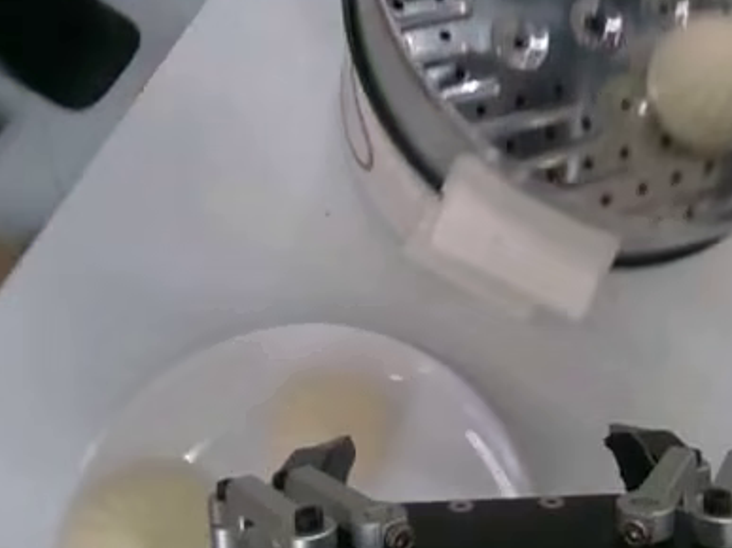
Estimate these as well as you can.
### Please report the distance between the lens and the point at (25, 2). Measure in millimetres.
approximately 847 mm

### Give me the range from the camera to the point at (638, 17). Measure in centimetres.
approximately 36.4 cm

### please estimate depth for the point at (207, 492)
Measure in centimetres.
approximately 42.0 cm

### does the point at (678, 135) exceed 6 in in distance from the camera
yes

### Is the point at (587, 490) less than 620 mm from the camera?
yes

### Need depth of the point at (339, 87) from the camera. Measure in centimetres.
approximately 49.1 cm

